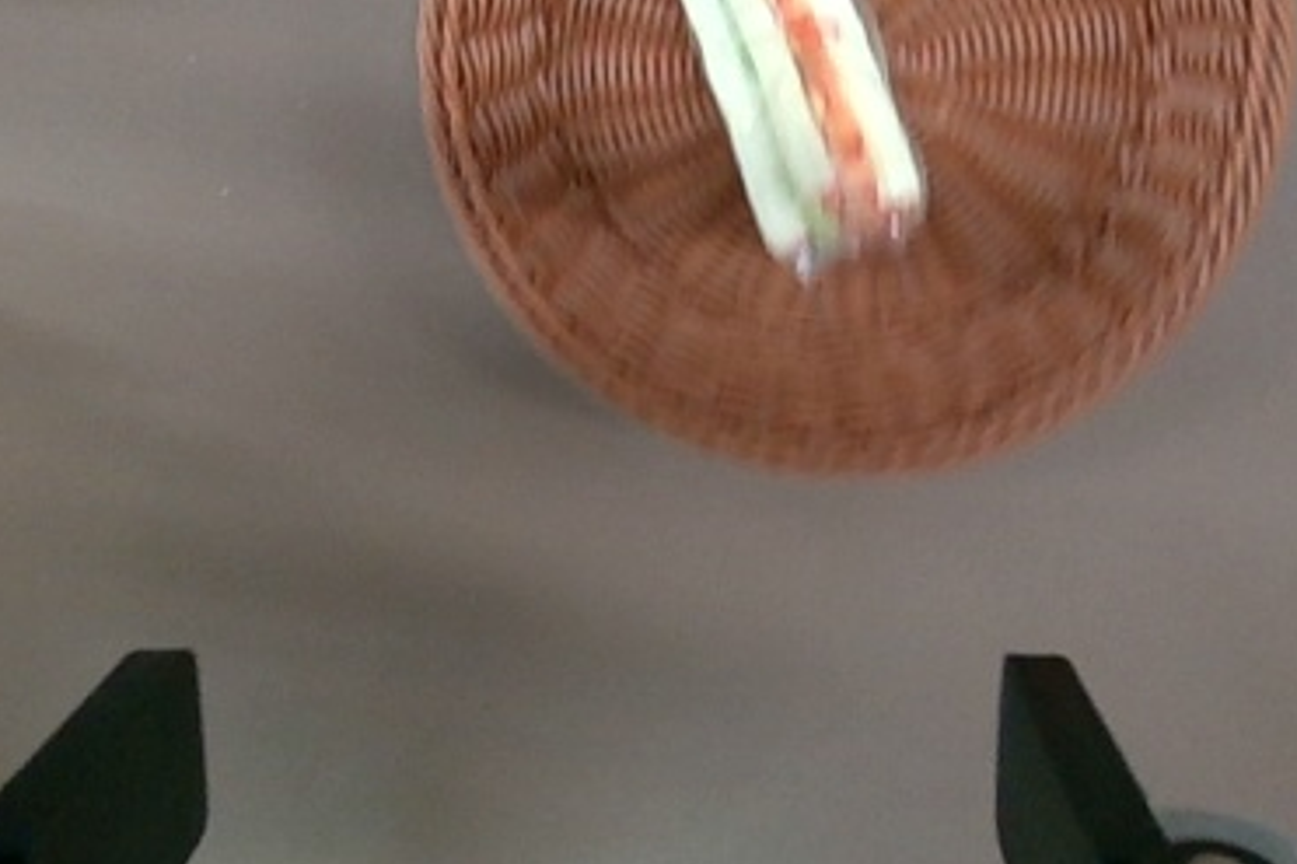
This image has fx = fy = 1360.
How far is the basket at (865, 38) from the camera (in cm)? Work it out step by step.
Actual size ≈ 29.1 cm
Edge pixels: (421, 38), (1295, 38)
Size in pixels = 1295 - 421 = 874 px
Depth = focal length * actual size / size in pixels = 1360 * 29.1 / 874 = 45.3 cm
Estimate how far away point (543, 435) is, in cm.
55.4
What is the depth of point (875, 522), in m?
0.558
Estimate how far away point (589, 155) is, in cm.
51.0
